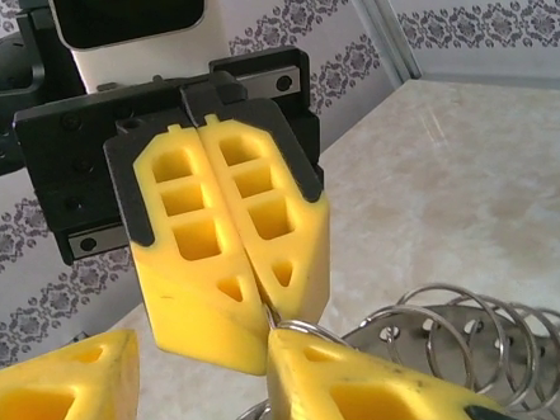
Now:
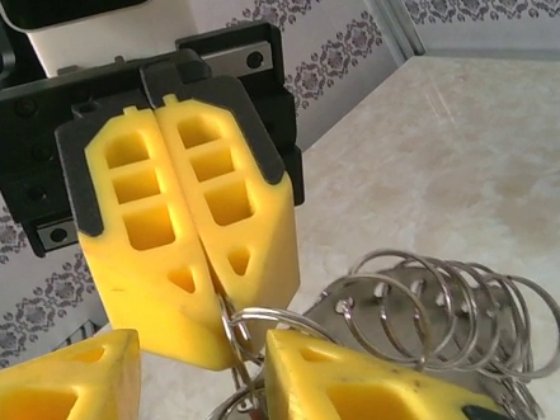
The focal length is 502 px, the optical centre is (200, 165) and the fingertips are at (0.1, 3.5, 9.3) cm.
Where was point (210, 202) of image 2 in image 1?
[253, 217]
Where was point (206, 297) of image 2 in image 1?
[253, 306]
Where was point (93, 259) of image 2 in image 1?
[145, 267]
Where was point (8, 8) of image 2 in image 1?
[64, 28]
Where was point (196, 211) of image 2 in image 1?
[241, 225]
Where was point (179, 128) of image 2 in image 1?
[221, 147]
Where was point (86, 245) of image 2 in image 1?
[139, 254]
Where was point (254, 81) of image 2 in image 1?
[282, 103]
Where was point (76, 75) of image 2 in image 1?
[118, 92]
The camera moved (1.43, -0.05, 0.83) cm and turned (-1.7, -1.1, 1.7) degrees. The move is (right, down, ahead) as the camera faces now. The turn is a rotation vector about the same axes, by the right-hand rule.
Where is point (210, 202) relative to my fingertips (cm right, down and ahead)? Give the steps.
In image 1: (253, 217)
Lens distortion: small
With the camera's turn undone = (253, 217) rotated by (1.7, 1.1, -1.7) degrees = (264, 200)
Disparity in x = 264 − 210 = 54 px
Pixels from centre = 264 − 200 = 64 px
Depth = (focal length × move right − pixels from centre × move ahead) / disparity = (502 × 1.43 − 64 × 0.83) / 54 = (717.86 − 53.12) / 54 = 664.74 / 54 = 12.3 cm
Right of the camera = (x − centre x) × depth / focal length = (210 − 200) × 12.3 / 502 = 0.2 cm
Down from the camera = (y − centre y) × depth / focal length = (202 − 165) × 12.3 / 502 = 0.9 cm
From the fingertips = (right, down, depth) − fingertips = (0.2, 0.9, 12.3) − (0.1, 3.5, 9.3) = (0.1, -2.6, 3.0) cm
Would closing now pinch that exact spot? no
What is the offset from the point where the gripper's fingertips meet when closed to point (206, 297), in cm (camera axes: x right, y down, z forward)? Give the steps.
In image 1: (253, 306)
Lens distortion: small
With the camera's turn undone = (253, 306) rotated by (1.7, 1.1, -1.7) degrees = (266, 289)
Disparity in x = 266 − 206 = 60 px
Pixels from centre = 266 − 200 = 66 px
Depth = (focal length × move right − pixels from centre × move ahead) / disparity = (502 × 1.43 − 66 × 0.83) / 60 = (717.86 − 54.78) / 60 = 663.08 / 60 = 11.1 cm
Right of the camera = (x − centre x) × depth / focal length = (206 − 200) × 11.1 / 502 = 0.1 cm
Down from the camera = (y − centre y) × depth / focal length = (297 − 165) × 11.1 / 502 = 2.9 cm
From the fingertips = (right, down, depth) − fingertips = (0.1, 2.9, 11.1) − (0.1, 3.5, 9.3) = (0.0, -0.6, 1.8) cm
Would closing now pinch that exact spot? no
